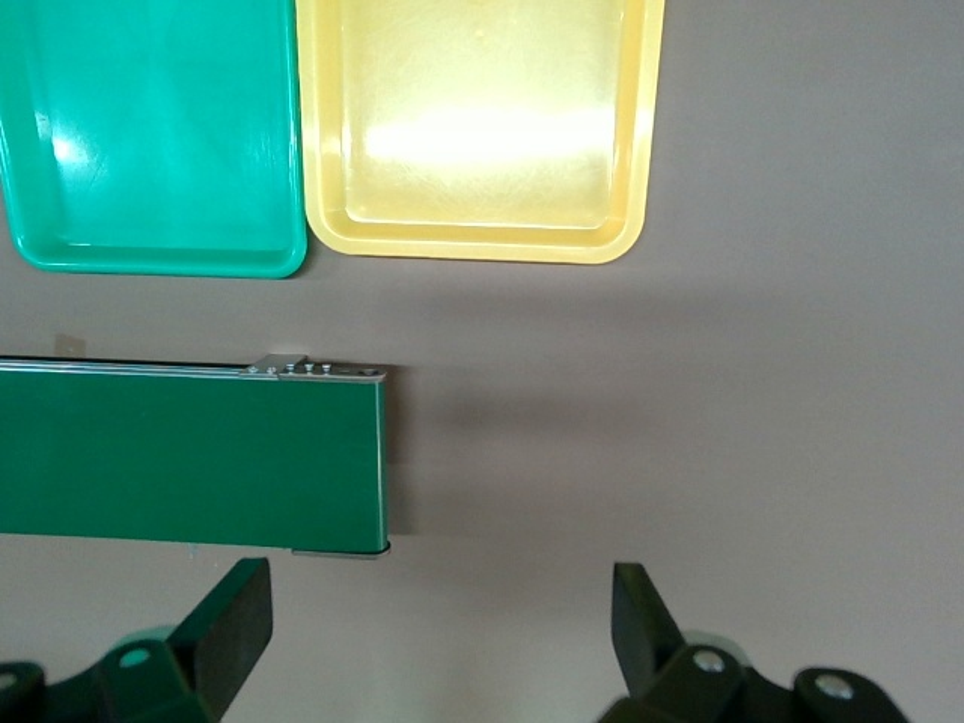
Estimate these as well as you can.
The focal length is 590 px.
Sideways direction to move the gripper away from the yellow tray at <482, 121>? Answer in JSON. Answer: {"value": "left"}
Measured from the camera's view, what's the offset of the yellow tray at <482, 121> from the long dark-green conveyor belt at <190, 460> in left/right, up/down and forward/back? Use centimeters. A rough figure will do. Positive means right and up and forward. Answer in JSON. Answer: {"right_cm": 24, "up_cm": 27, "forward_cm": -2}
